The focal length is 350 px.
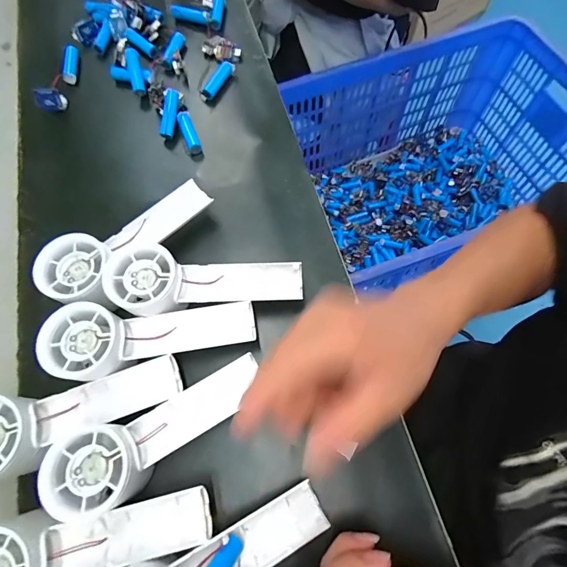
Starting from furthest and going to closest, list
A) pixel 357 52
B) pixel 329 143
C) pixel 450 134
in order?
1. pixel 450 134
2. pixel 329 143
3. pixel 357 52

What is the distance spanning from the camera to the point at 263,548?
0.809 ft

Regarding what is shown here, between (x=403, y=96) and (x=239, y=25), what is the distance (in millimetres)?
456

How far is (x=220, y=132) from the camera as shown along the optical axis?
0.409m

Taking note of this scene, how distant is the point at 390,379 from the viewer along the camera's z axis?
18.6 cm

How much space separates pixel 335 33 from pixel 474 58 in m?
0.321

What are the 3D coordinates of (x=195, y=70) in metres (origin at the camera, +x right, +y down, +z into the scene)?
(-0.110, -0.267, 0.435)

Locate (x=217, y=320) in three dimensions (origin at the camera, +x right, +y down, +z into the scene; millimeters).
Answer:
(-54, 31, 287)

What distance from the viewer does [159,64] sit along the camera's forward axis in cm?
43.4

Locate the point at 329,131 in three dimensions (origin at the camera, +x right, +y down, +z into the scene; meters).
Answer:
(0.104, -0.343, 0.785)

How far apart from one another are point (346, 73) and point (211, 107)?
0.369 metres

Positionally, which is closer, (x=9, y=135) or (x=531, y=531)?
(x=531, y=531)

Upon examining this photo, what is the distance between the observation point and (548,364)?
0.385m

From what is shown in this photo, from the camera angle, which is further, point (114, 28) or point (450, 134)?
point (450, 134)

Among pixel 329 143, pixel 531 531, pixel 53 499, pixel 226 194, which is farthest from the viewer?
pixel 329 143

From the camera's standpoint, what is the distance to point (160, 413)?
26.3 cm

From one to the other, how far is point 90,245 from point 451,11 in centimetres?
190.7

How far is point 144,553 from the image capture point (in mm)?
232

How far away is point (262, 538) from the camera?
25.2 cm

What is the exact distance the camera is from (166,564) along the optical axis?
0.739 ft

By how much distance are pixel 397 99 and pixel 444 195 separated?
24.4 centimetres

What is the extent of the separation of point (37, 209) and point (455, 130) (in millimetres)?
940
